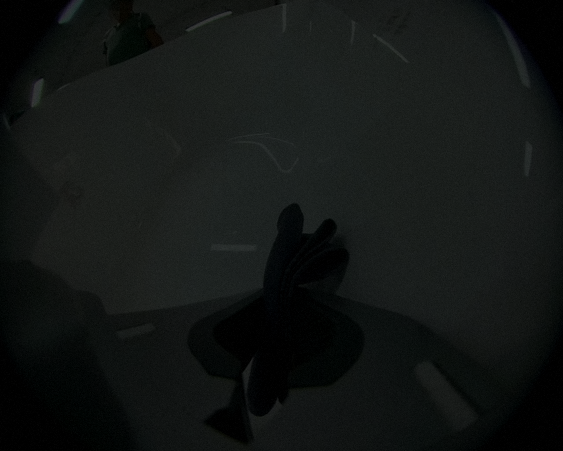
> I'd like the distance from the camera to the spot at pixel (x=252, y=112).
35.6 cm
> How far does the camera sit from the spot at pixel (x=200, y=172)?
35.3 cm
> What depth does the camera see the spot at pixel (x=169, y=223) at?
26.4 cm
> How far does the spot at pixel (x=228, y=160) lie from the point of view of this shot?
34.7 cm
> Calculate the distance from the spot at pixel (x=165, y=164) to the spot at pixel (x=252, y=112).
33.1 cm
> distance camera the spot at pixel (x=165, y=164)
33.3 cm
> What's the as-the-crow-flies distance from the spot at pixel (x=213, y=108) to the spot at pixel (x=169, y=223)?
42.8 cm
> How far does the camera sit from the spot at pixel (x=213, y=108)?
36.1 cm
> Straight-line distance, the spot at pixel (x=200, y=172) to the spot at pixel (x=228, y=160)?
9.8 cm
